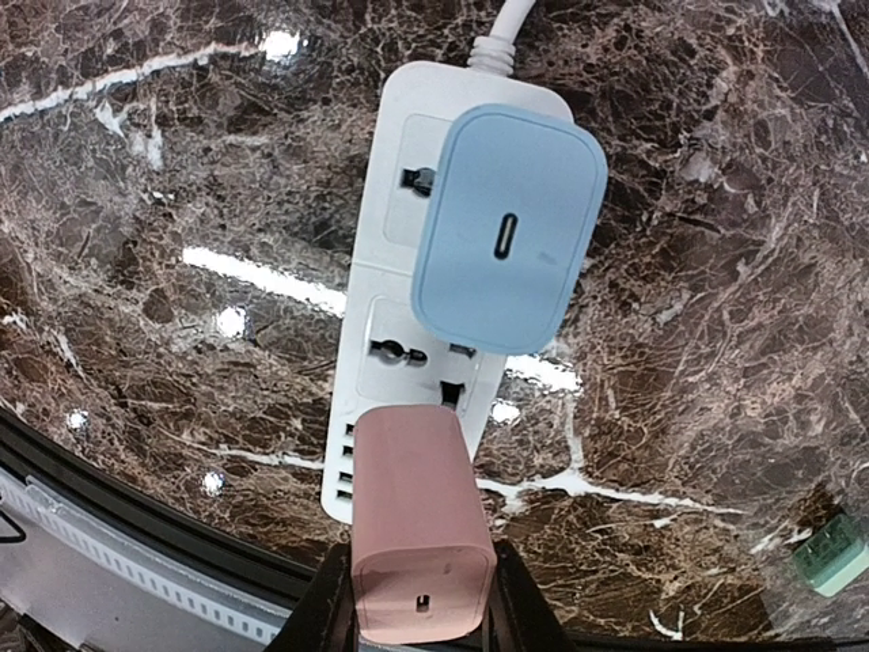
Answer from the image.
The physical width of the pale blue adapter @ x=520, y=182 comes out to 3 centimeters.
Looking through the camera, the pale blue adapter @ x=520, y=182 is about 7 centimeters away.
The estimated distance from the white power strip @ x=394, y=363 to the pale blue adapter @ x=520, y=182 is 8 centimeters.
